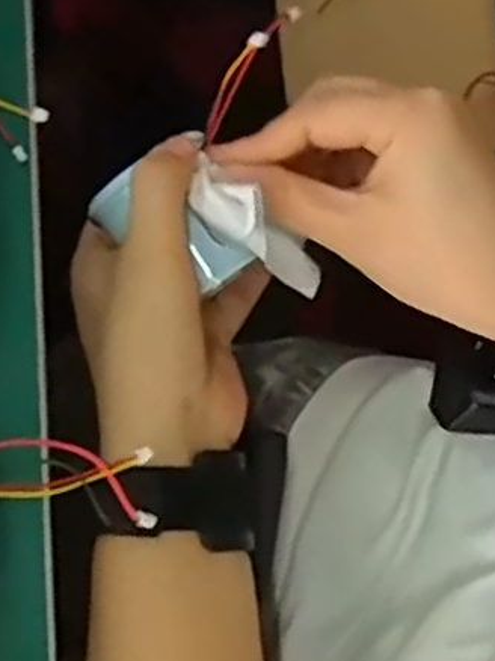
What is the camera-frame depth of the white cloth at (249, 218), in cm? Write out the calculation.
Edge pixels: (193, 180), (320, 276)
True span across the view ≈ 6.1 cm
Span in the image = sqrt((320 - 193)^2 + (276 - 180)^2) = 159 px
Focal length ≈ 930 px
Distance = focal length * true span / span in the image = 930 * 6.1 / 159 = 35.7 cm
